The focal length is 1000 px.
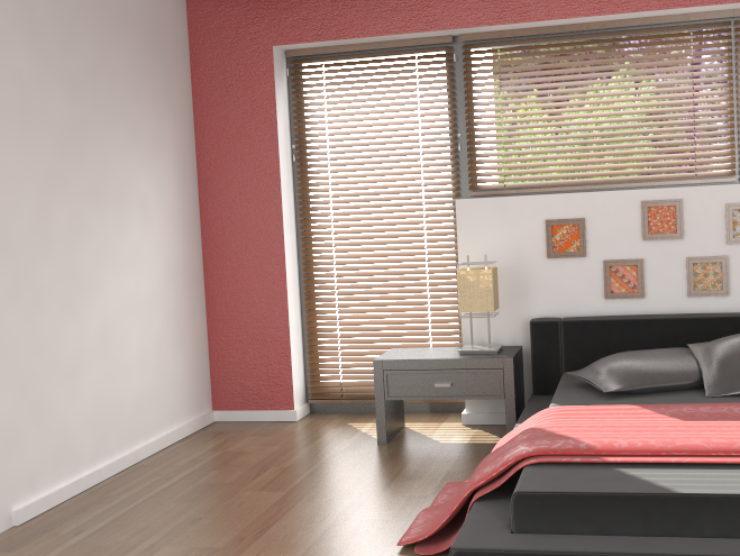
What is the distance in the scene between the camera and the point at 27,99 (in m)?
4.16

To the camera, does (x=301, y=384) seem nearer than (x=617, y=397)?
No

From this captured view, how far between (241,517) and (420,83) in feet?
8.81

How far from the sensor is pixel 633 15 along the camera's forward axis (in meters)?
5.09

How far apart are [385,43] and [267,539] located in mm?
2986

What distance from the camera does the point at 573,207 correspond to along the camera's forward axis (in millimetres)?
5072

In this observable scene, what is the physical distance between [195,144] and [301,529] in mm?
2714

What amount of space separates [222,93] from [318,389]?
177 centimetres

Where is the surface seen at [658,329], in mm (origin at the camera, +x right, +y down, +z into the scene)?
(1414, 253, 4830)

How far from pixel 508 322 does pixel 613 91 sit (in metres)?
1.37

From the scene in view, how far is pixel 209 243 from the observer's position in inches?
225

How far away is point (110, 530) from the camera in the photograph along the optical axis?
3.83 metres

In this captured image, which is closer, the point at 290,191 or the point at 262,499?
the point at 262,499

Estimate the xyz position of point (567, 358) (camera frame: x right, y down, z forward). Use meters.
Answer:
(0.99, 0.40, 4.96)

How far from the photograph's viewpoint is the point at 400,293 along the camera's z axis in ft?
18.4

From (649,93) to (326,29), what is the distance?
178 cm

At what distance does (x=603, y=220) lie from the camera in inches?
198

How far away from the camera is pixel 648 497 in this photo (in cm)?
284

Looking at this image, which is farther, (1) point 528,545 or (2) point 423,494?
(2) point 423,494

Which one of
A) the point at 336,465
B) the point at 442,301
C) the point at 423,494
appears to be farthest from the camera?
the point at 442,301

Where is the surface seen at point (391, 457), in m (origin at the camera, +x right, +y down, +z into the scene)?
(0.10, 0.84, 4.69)

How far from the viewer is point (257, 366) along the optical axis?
570cm

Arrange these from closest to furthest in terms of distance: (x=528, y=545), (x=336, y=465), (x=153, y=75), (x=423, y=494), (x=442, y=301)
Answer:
(x=528, y=545), (x=423, y=494), (x=336, y=465), (x=153, y=75), (x=442, y=301)
